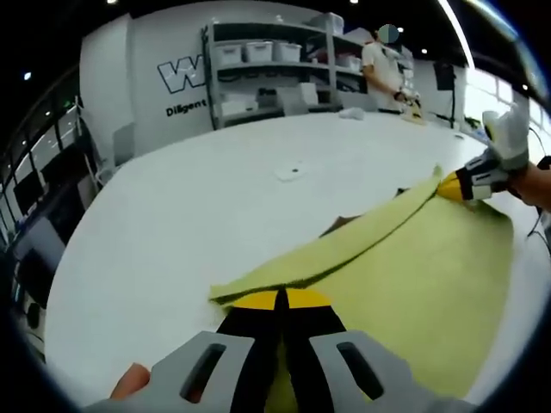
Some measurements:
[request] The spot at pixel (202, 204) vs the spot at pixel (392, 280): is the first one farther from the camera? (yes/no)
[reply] Yes
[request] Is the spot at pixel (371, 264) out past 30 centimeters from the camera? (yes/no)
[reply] No
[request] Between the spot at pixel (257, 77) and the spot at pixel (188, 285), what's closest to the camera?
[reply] The spot at pixel (188, 285) is closest.
